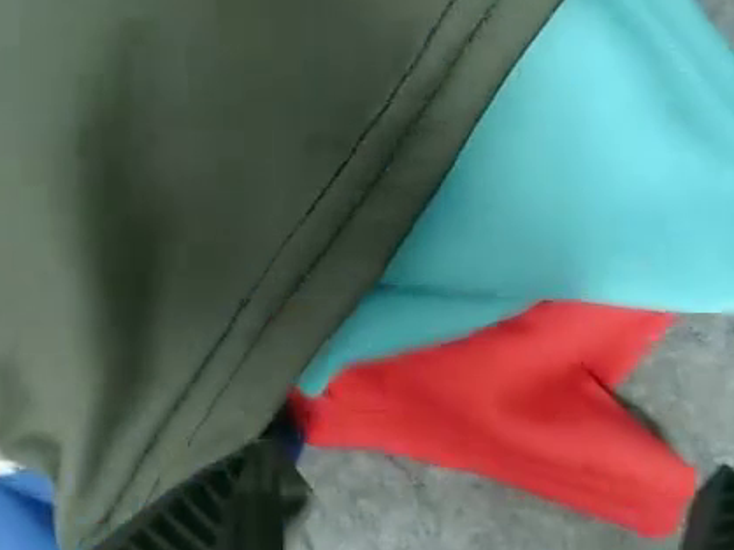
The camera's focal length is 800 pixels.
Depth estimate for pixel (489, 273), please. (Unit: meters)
Around 0.178 meters.
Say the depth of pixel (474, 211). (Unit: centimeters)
Maybe 17.5 centimeters.
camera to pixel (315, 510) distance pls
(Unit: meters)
Depth: 0.208 meters.
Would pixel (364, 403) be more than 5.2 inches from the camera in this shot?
Yes.
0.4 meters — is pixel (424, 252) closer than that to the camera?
Yes.
